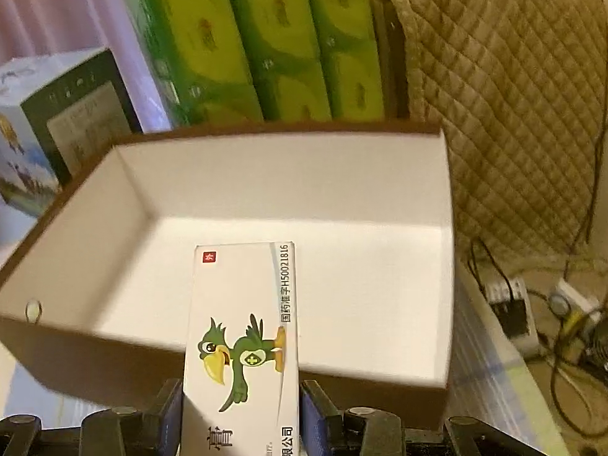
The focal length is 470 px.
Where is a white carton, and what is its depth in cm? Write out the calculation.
Pixel: (240, 364)
Opposite edges: (183, 380), (297, 380)
Size in the image = 297 - 183 = 114 px
Physical size ~ 3.2 cm
Distance from the camera = focal length * physical size / size in the image = 470 * 3.2 / 114 = 13.2 cm
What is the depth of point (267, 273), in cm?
14.2
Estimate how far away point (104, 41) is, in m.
1.283
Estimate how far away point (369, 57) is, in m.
0.479
